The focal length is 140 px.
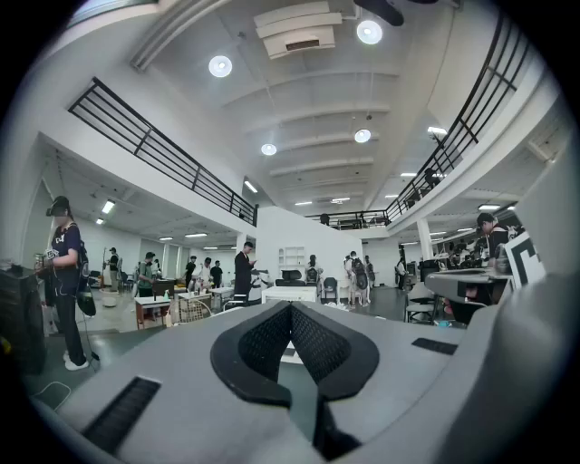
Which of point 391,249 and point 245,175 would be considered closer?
point 245,175

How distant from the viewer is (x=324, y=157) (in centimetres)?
604.5

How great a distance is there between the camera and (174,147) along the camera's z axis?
87.38 inches

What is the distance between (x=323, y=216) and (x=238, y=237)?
13.763 feet

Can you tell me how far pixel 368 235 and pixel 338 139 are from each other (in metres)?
4.348

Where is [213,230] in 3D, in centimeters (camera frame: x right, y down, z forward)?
(-302.6, -4.3, 507.6)

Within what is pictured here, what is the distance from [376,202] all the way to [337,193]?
2890 mm

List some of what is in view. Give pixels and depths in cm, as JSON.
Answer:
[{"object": "distant toaster oven", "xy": [288, 294], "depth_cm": 98.7}]

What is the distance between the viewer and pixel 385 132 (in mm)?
3956

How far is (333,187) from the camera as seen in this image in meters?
8.092

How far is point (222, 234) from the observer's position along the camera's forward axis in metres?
5.282

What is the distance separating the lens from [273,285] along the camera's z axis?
4.508 meters

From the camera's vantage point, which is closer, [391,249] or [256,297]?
[256,297]

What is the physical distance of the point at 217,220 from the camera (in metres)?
3.476

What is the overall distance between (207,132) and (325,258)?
556.3 cm

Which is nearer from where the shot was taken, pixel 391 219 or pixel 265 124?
pixel 265 124

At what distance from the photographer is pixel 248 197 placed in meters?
7.620

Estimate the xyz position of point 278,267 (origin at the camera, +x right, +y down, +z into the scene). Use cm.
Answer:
(-35.8, 129.1, 475.6)
